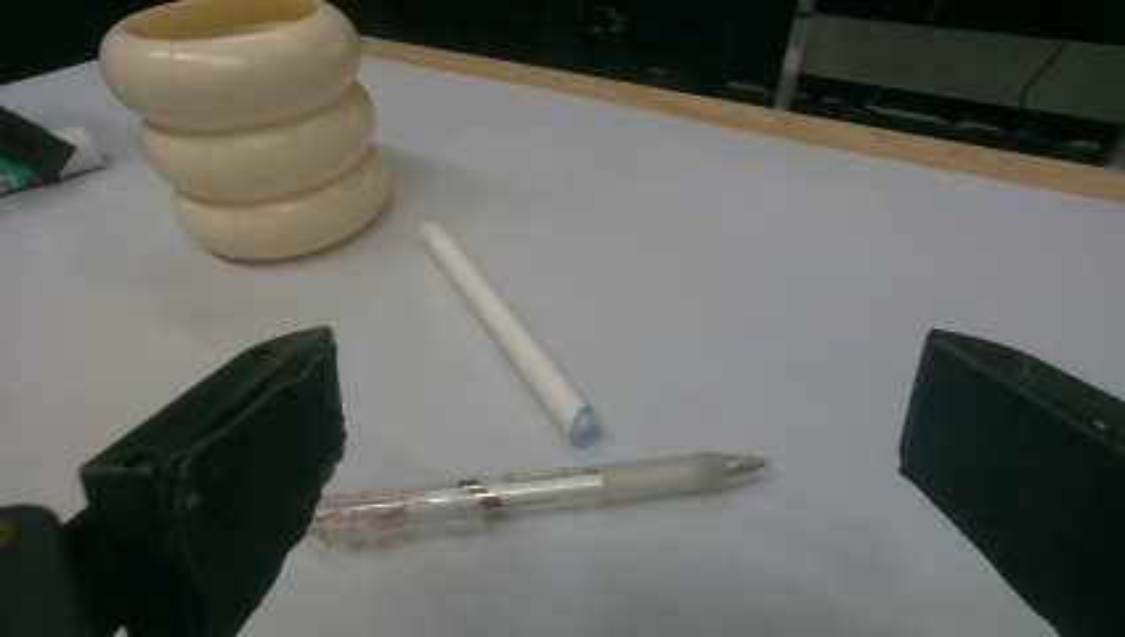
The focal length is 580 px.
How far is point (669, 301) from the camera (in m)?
0.251
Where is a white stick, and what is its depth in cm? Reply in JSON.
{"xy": [513, 327], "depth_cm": 22.4}
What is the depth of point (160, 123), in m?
0.230
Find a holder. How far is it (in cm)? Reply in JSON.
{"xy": [245, 126], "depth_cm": 23.1}
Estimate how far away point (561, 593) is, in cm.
15.8
